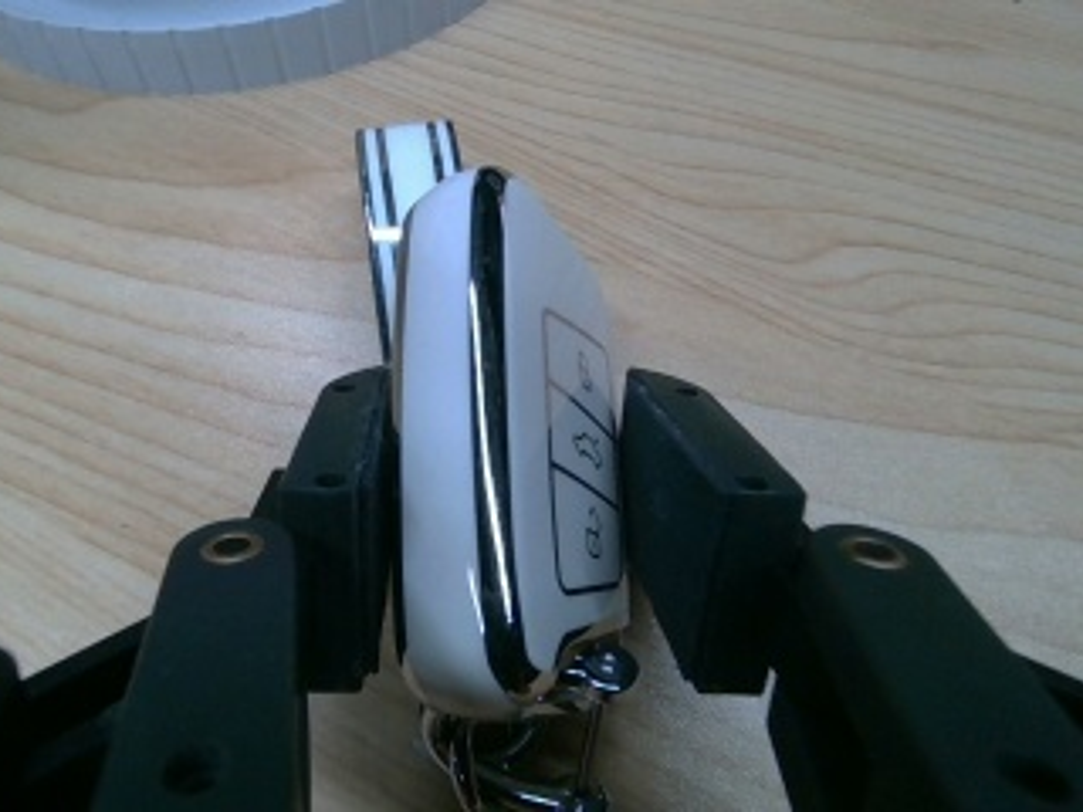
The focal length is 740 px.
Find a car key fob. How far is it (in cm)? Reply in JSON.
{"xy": [512, 563], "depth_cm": 7.2}
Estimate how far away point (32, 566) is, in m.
0.110
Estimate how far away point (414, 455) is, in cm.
7.9
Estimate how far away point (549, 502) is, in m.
0.079
